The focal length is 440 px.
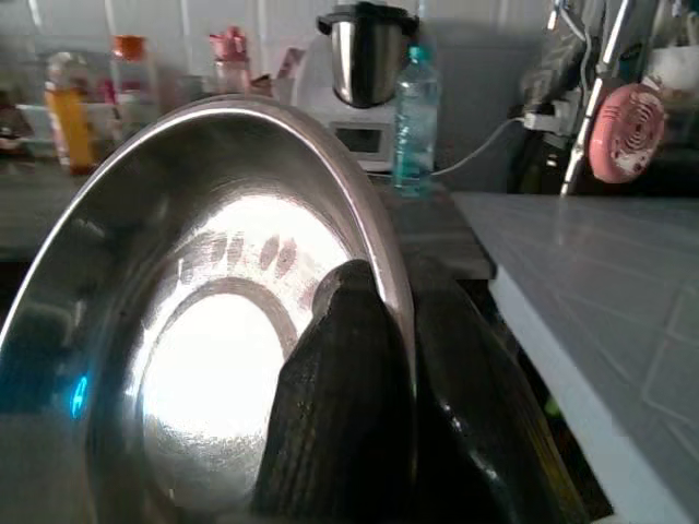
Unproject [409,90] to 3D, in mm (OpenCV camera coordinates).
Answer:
(90, -249, 659)

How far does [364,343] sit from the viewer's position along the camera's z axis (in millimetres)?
63

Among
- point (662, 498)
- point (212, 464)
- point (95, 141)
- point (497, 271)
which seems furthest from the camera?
point (95, 141)

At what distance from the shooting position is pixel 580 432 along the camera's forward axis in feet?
0.889

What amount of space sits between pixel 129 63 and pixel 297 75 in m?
0.316

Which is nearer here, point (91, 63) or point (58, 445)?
point (58, 445)

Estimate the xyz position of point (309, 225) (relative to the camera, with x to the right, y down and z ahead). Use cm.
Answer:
(-1.2, -1.0, 13.7)

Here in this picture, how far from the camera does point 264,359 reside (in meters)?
0.138

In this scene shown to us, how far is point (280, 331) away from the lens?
5.42 inches

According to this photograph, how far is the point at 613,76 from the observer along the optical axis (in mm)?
682

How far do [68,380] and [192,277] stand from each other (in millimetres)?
61

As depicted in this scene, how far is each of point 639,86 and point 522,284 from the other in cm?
46.2

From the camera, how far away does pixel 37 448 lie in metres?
0.153

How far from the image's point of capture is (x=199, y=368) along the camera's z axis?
0.500 ft

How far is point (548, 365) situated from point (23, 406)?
31.2 centimetres

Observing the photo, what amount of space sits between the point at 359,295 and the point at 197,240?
115 millimetres

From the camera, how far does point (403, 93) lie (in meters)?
0.665

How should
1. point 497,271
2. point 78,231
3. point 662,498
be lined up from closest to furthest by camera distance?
point 78,231
point 662,498
point 497,271

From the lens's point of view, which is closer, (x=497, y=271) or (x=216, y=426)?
(x=216, y=426)

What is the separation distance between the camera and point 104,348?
6.81 inches

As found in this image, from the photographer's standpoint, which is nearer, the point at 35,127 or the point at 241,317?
the point at 241,317

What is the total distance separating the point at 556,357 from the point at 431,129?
1.495ft

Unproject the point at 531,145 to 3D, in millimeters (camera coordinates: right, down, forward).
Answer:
(382, -232, 920)
